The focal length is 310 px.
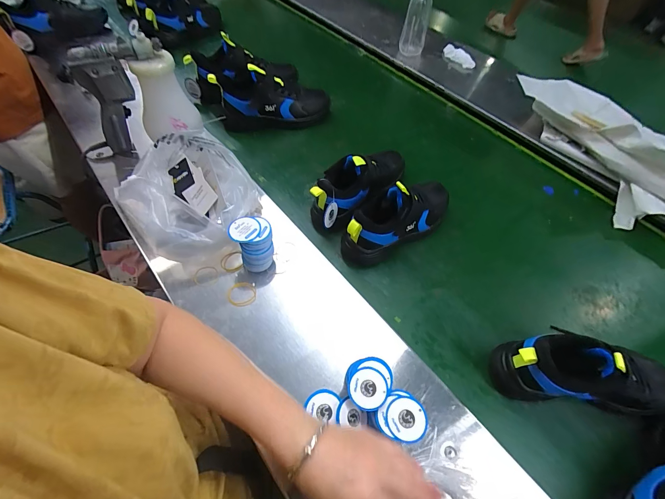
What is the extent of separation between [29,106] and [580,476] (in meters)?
1.284

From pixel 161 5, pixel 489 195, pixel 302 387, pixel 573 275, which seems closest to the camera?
pixel 302 387

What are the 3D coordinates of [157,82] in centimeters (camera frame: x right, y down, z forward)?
(-30.2, -28.9, 53.2)

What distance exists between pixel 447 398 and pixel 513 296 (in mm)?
220

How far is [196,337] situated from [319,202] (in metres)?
0.312

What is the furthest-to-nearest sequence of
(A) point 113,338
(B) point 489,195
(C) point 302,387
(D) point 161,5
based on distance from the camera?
(D) point 161,5 > (B) point 489,195 > (C) point 302,387 > (A) point 113,338

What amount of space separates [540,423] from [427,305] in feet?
0.726

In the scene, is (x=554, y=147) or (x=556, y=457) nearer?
(x=556, y=457)

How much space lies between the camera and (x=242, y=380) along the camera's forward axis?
33.2cm

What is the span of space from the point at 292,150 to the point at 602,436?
29.11 inches

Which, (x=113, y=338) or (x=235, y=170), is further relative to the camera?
(x=235, y=170)

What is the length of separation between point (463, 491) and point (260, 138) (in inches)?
29.13

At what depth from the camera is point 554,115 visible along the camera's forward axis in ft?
2.179

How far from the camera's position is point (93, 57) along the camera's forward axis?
48.3 cm

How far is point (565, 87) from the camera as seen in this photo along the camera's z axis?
686 millimetres

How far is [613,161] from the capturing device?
0.606 m

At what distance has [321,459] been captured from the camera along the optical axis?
0.931 feet

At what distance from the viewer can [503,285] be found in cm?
53.3

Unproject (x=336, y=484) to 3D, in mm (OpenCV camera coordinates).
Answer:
(3, 207, 270)

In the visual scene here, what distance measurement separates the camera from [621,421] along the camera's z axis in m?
0.435

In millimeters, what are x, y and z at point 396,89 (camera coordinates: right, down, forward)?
(191, -476, 914)

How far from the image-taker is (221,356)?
1.119ft

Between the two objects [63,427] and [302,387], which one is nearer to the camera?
[63,427]
